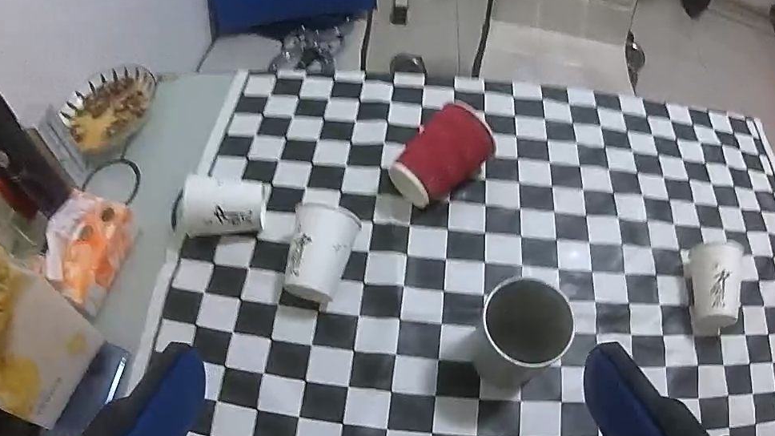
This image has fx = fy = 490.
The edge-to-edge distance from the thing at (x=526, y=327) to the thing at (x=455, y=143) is 14.6cm.
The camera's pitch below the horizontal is 58 degrees.
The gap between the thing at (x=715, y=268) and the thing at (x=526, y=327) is 19.2cm.
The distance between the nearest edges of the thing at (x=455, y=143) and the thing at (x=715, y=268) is 27.6cm.
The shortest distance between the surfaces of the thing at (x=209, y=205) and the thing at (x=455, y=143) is 14.2cm.
